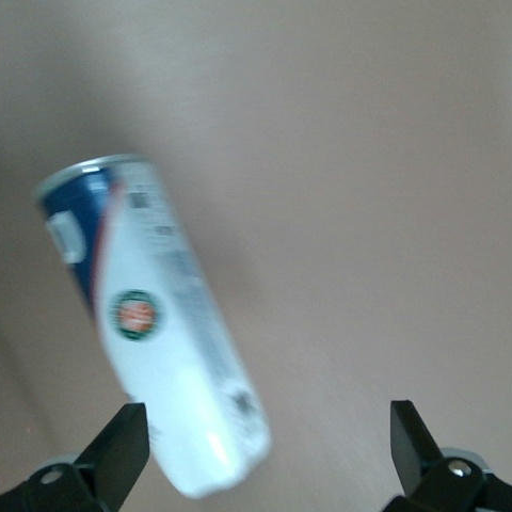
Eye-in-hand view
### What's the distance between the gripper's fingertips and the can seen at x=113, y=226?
0.133 m.

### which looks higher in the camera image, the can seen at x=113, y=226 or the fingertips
The can seen at x=113, y=226.

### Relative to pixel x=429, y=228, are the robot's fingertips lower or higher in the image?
Lower.

